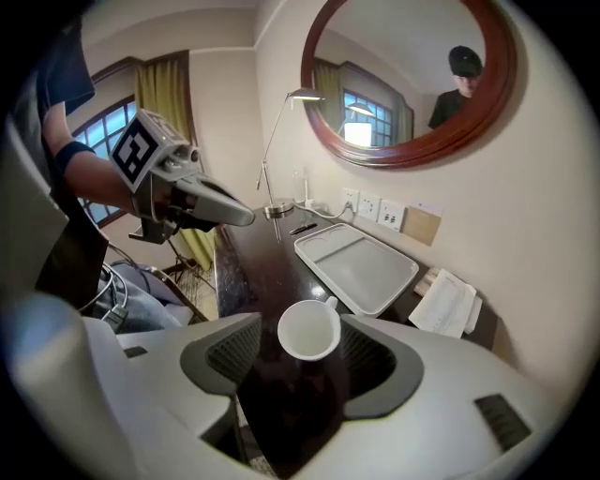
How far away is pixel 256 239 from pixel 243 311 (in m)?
0.312

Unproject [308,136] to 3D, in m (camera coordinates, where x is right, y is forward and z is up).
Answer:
(0.031, 0.632, 0.555)

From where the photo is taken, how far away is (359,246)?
0.434 m

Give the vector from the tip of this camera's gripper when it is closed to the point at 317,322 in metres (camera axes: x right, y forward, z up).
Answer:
(0.029, 0.095, -0.070)

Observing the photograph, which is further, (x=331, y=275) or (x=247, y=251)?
(x=247, y=251)

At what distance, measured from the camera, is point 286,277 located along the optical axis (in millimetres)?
372

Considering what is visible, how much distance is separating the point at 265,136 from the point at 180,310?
4.877 ft

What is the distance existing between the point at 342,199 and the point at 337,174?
0.366ft

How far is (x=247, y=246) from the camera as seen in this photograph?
0.514 metres

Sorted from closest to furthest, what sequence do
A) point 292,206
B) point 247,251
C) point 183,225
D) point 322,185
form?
point 183,225 → point 247,251 → point 322,185 → point 292,206

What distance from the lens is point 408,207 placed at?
0.361 metres

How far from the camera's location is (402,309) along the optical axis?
0.252 metres

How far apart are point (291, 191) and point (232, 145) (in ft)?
2.319

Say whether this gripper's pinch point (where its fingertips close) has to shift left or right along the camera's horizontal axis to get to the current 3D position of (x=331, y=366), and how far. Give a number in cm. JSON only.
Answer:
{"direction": "right", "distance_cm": 5.5}

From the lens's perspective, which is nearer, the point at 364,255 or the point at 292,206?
the point at 364,255

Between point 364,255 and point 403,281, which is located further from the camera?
point 364,255

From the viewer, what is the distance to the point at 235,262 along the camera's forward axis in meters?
0.440

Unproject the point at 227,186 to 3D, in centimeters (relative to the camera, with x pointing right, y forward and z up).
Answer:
(-69.3, 115.1, 52.0)

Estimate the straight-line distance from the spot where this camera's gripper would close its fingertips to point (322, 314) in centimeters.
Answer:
11.4

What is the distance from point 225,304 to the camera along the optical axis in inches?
12.09

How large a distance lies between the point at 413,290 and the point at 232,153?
1.481 metres

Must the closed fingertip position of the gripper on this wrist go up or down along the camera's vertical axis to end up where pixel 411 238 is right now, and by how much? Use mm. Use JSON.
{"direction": "up", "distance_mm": 66}

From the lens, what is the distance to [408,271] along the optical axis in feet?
1.051

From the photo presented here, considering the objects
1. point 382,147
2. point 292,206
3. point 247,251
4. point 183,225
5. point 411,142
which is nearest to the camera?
point 183,225

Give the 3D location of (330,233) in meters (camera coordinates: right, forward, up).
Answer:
(0.099, 0.497, 0.031)

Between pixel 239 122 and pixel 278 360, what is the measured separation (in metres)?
1.538

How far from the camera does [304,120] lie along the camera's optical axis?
0.609m
